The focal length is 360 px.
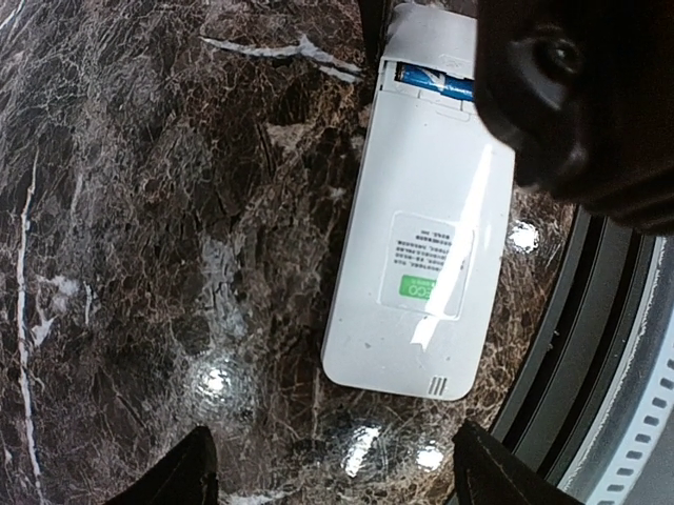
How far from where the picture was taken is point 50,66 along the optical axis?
5.21 inches

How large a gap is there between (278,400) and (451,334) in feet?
0.227

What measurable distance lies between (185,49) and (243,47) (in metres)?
0.027

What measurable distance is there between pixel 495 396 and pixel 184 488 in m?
0.121

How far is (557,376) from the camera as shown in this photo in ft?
0.431

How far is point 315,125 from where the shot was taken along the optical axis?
133 mm

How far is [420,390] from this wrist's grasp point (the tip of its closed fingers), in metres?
0.037

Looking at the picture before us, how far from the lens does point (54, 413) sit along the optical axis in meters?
0.130

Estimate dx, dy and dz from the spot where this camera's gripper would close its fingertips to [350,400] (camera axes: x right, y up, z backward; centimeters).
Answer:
(0.6, -0.2, -3.9)

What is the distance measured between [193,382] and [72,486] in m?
0.109

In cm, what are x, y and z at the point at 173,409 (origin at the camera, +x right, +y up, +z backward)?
(-6.4, -6.4, -13.1)

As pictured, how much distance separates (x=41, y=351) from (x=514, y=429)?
220mm

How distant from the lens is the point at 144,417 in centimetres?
13.0

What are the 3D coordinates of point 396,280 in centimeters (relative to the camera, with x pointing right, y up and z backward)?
(2.2, -0.8, -11.4)

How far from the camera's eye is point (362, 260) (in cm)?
11.5

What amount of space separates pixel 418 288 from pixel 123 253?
11.4cm

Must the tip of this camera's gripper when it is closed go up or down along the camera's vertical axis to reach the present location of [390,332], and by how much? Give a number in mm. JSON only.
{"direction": "up", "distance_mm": 29}

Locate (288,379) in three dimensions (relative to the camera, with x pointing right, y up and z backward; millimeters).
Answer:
(-15, -48, -131)

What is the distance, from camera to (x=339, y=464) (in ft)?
0.429

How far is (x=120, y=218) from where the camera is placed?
0.431 feet

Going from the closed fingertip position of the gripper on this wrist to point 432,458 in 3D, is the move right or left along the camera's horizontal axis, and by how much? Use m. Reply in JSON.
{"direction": "right", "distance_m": 0.041}

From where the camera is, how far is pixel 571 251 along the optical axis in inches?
5.22
